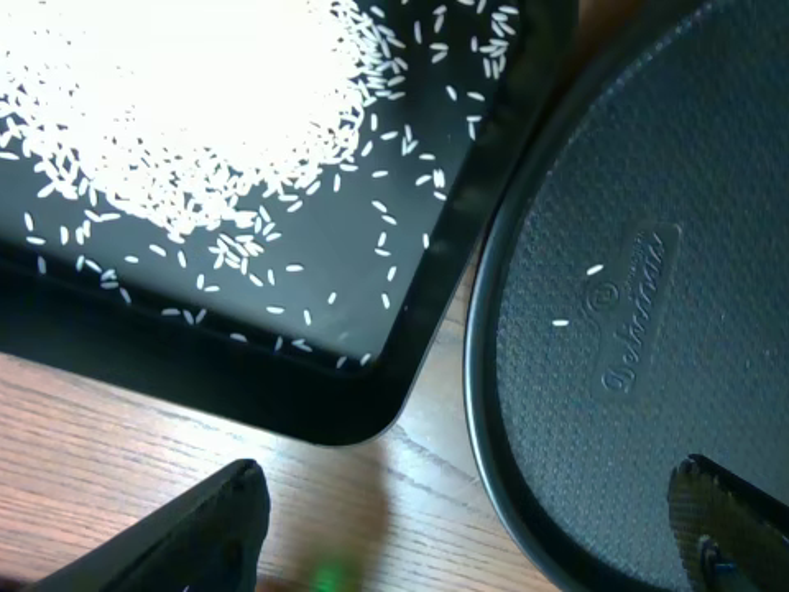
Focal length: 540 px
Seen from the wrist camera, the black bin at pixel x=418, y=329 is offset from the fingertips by 2.0 cm to the left.
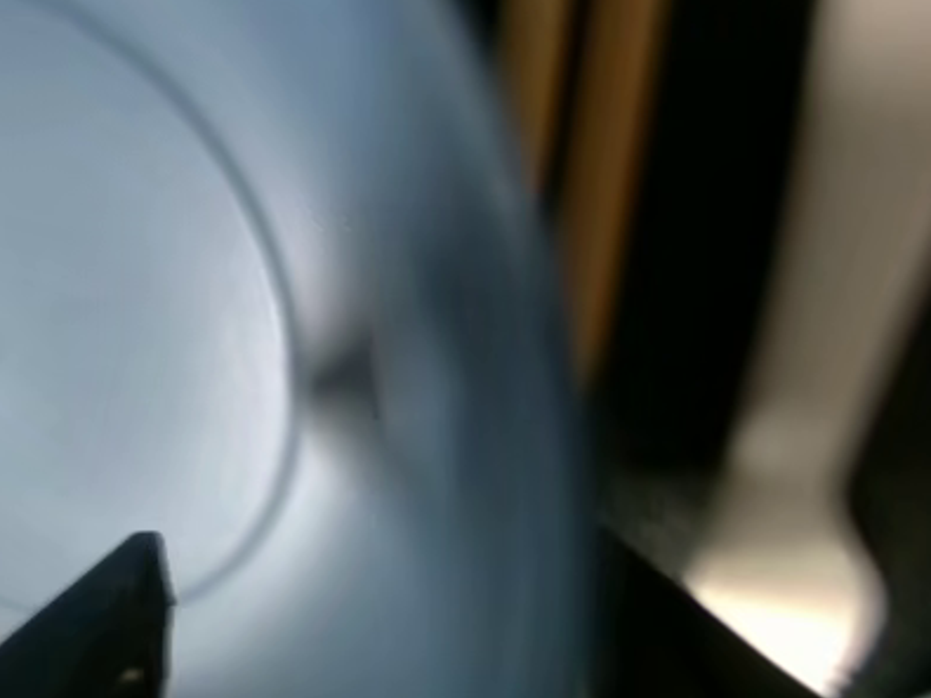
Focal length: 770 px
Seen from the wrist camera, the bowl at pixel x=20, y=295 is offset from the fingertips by 5.6 cm to the left.
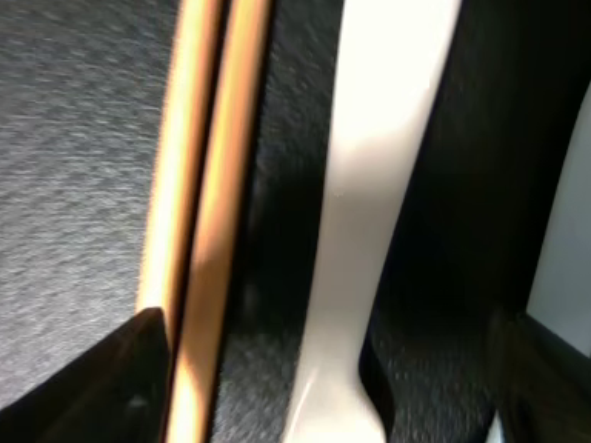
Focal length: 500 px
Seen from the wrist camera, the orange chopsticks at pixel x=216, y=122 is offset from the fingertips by 2.2 cm to the left.
